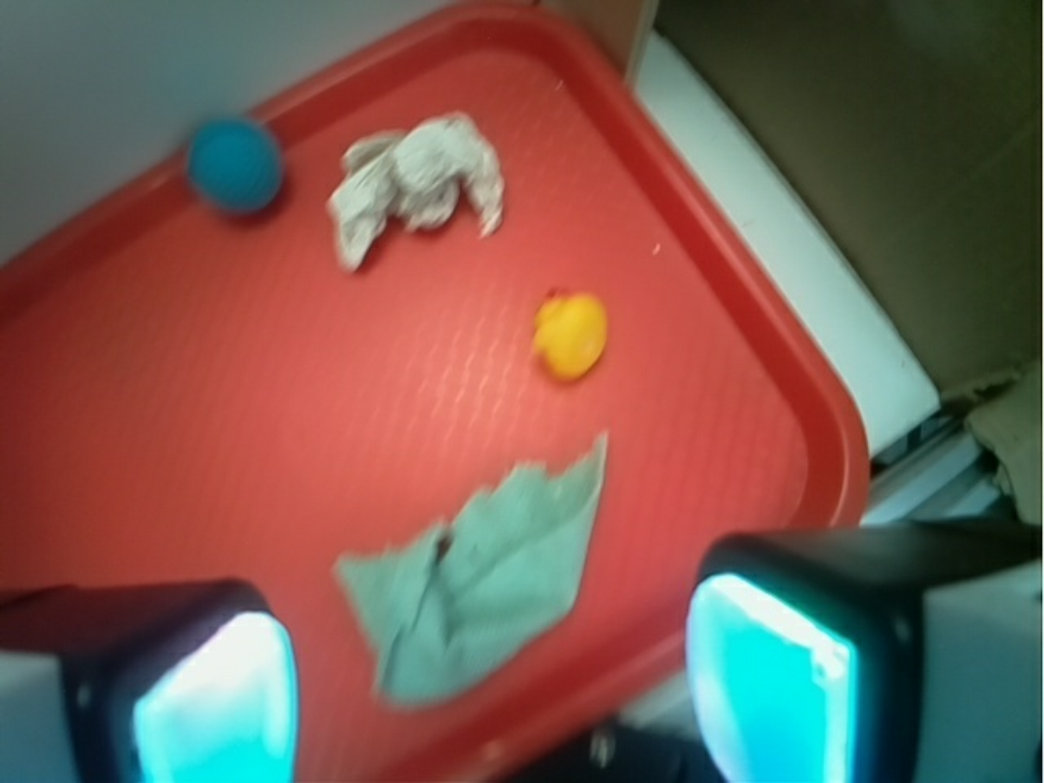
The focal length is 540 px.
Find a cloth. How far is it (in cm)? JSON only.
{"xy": [447, 604], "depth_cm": 19.8}
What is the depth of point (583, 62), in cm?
24.0
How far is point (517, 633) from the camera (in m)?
0.198
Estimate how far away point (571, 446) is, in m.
0.224
